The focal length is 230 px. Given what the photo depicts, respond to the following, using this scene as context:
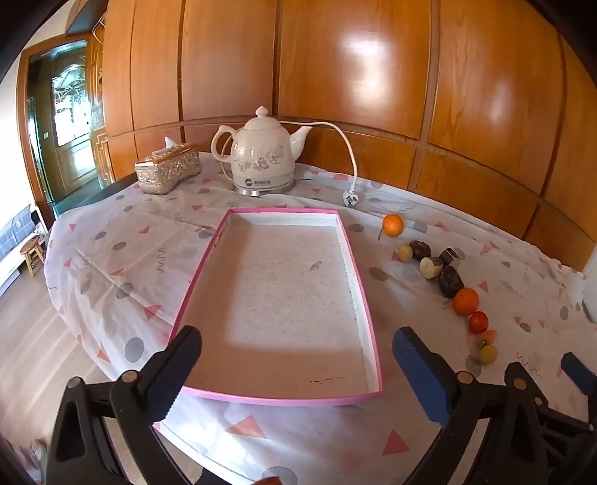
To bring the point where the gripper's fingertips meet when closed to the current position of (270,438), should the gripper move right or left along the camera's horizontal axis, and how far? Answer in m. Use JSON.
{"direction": "left", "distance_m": 0.021}

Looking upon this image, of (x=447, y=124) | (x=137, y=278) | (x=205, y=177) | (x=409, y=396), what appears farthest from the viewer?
(x=205, y=177)

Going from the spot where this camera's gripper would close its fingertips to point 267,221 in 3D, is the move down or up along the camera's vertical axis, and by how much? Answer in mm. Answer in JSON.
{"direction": "up", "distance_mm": 100}

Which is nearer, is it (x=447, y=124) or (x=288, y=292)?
(x=288, y=292)

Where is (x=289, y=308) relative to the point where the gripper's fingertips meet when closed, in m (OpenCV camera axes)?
(-0.007, 0.019, 0.122)

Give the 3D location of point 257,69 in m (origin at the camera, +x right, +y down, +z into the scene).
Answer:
(-0.104, -0.512, 0.450)

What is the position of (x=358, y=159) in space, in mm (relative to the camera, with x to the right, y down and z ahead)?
(154, -249, 515)

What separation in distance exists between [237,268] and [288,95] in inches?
18.60

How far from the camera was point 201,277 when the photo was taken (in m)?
0.26

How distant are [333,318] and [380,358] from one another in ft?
0.23

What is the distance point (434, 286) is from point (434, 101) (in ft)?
1.35

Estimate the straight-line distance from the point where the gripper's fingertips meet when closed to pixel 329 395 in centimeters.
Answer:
10.1

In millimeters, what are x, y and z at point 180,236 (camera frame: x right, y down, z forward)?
(-204, -41, 365)

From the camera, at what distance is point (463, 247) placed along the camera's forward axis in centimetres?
37.3

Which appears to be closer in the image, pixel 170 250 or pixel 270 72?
pixel 170 250

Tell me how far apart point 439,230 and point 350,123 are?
0.32 meters

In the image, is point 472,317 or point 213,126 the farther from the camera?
point 213,126

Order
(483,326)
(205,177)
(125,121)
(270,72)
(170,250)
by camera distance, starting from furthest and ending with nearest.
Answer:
(125,121) > (205,177) > (270,72) > (170,250) > (483,326)

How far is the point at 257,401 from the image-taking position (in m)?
0.15

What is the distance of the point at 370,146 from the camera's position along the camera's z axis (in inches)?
19.01

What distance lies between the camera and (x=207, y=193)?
19.68 inches

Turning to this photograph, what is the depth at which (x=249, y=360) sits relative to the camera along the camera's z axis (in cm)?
20.1

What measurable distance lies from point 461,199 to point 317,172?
0.38m

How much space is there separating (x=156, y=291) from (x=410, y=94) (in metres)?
0.61

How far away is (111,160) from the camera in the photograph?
0.94m

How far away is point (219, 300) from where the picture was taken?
0.25 meters

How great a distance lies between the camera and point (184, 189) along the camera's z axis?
523 mm
